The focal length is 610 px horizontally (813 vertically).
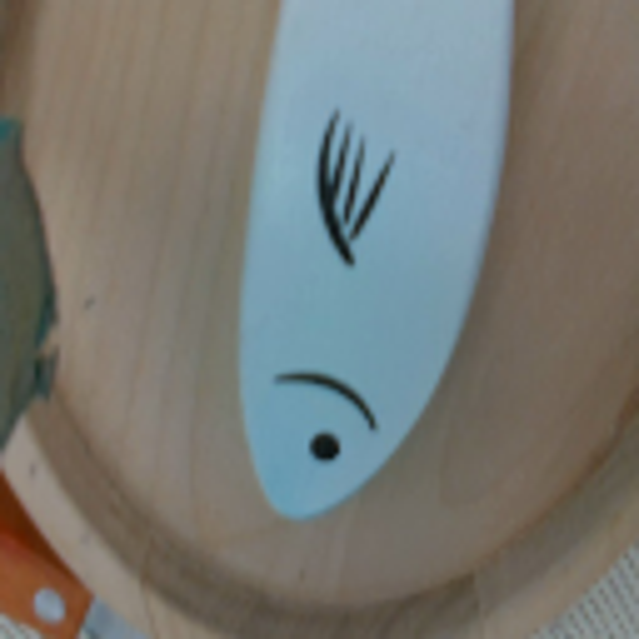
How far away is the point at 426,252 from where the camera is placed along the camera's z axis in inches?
3.09

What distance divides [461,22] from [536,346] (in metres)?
0.043

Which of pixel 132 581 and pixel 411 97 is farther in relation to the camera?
pixel 132 581

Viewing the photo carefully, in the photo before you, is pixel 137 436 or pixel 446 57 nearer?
pixel 446 57

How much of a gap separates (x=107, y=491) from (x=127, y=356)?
1.7 centimetres

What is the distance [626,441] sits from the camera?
0.098m

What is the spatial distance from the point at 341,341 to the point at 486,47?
0.033 meters

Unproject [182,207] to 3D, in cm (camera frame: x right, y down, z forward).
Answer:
(-2.0, -1.3, 9.1)

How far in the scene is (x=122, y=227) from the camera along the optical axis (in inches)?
3.64

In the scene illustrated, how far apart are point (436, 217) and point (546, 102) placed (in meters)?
0.022

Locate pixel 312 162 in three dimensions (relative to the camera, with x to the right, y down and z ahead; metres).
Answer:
(-0.001, -0.015, 0.075)

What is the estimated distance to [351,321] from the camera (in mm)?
82

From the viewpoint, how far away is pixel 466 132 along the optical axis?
0.241 ft

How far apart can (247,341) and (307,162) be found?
0.021 meters

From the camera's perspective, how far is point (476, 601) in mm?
105

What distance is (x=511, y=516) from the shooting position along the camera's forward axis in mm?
106

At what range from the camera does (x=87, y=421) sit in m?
0.099

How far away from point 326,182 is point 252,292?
0.051 ft

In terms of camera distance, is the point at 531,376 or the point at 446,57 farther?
the point at 531,376

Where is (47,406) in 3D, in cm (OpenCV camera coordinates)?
(-4.2, 1.0, 9.6)

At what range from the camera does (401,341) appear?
8.3cm
